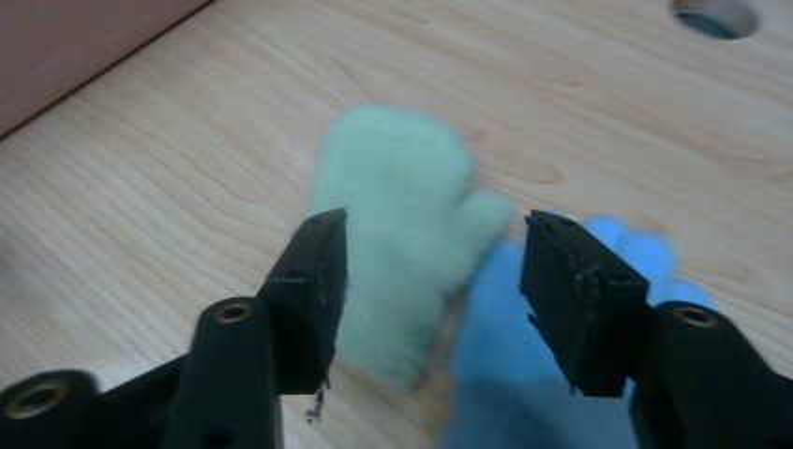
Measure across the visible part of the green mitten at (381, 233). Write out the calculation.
Physical size ≈ 7.0 cm
Opposite edges: (315, 194), (463, 282)
Size in pixels = √((463 - 315)² + (282 - 194)²) = 172 px
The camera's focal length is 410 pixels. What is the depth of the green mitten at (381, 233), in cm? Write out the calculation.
Distance = focal length · physical size / size in pixels = 410 · 7.0 / 172 = 16.7 cm
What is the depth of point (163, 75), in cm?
23.1
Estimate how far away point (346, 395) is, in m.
0.15
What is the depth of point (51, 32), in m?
0.20
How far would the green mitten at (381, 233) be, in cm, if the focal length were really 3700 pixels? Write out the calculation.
Distance = focal length · physical size / size in pixels = 3700 · 7.0 / 172 = 150.6 cm
